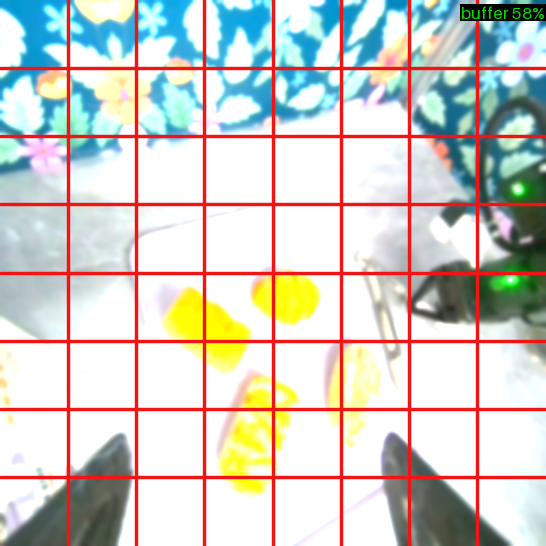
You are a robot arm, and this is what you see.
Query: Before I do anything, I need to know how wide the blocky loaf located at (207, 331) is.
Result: 2.2 inches.
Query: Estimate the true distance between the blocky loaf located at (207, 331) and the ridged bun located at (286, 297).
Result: 4.5 inches.
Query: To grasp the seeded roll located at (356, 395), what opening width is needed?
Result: 2.5 inches.
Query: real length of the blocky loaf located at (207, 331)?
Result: 3.5 inches.
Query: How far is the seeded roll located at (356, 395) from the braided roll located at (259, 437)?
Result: 4.8 inches.
